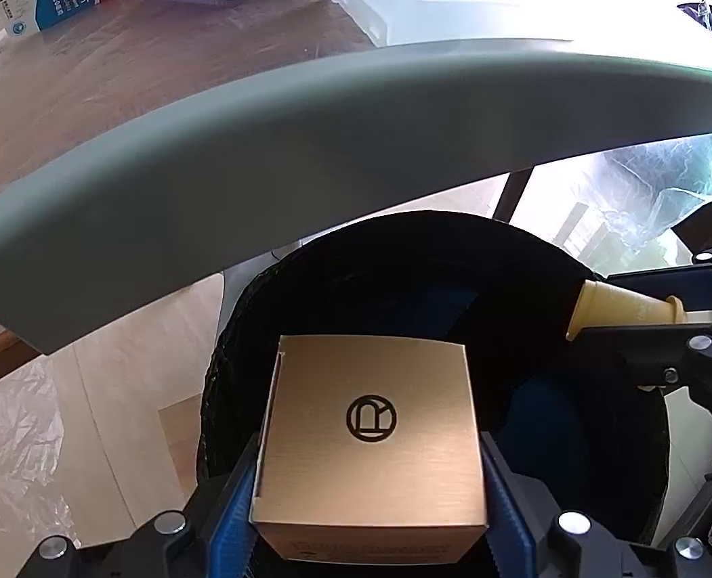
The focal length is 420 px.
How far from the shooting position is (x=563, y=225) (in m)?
1.16

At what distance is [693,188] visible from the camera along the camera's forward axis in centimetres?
33.1

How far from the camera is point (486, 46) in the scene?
75 millimetres

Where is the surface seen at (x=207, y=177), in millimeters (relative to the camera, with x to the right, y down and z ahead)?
(-26, -20, 68)

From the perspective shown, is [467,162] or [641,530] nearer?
[467,162]

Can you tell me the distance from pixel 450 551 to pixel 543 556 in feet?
0.12

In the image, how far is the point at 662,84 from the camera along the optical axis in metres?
0.10

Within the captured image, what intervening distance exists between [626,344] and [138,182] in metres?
0.14

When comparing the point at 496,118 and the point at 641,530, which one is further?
the point at 641,530

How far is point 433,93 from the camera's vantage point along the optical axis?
0.243 feet

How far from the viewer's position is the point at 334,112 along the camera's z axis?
0.07 m

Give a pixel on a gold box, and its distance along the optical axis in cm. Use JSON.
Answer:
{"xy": [369, 436], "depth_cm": 9.7}

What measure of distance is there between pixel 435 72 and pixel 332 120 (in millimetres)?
22

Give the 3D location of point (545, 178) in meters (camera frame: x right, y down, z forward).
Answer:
(0.585, -0.364, 1.184)

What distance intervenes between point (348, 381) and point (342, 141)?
0.06 meters

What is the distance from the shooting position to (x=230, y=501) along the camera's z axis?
79mm

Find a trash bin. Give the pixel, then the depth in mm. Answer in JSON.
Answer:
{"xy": [631, 444], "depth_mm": 177}

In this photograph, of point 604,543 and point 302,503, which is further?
point 302,503

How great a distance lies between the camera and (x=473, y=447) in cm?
9.5
